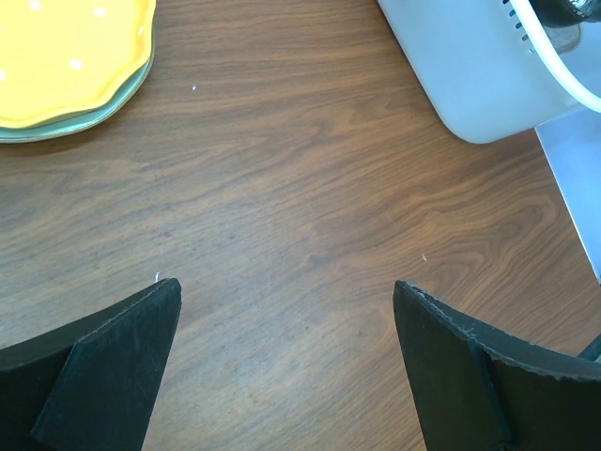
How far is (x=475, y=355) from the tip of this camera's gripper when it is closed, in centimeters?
8.3

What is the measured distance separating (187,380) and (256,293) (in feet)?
0.275

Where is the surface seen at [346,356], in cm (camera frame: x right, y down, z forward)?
(3.7, 11.6, 33.3)

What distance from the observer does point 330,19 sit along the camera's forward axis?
39.7 cm

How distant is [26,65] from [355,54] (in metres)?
0.301

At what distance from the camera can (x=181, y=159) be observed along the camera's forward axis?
30.3 centimetres

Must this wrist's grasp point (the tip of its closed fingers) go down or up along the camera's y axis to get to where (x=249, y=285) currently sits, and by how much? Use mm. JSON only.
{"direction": "down", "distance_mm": 23}

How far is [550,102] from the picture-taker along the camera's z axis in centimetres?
32.0

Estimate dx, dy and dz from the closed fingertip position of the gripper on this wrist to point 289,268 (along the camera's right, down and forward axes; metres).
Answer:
(-0.007, 0.011, 0.177)

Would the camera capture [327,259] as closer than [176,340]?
No

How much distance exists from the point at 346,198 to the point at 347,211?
13mm

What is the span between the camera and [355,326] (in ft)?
1.121

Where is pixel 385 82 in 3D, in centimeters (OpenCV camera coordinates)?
(8.9, -16.6, 41.3)

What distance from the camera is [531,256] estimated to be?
46.3cm

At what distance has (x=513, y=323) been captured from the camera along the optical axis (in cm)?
42.9

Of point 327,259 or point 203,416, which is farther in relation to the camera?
point 327,259

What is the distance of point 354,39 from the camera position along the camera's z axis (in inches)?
15.98

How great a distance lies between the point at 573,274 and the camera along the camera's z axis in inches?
19.39

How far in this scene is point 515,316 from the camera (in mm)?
432

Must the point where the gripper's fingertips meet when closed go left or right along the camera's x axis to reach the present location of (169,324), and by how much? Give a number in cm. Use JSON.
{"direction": "left", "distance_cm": 4.3}

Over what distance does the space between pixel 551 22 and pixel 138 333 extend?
0.495 metres

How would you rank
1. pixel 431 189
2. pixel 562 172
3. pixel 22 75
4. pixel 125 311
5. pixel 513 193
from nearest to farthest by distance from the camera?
pixel 125 311, pixel 22 75, pixel 431 189, pixel 513 193, pixel 562 172

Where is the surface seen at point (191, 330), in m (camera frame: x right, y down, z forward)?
(-0.089, 0.079, 0.282)

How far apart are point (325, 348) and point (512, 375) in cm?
27.2

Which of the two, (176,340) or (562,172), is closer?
(176,340)

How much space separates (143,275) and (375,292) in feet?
0.685

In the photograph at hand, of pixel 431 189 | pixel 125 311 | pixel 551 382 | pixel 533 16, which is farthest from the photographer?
pixel 431 189
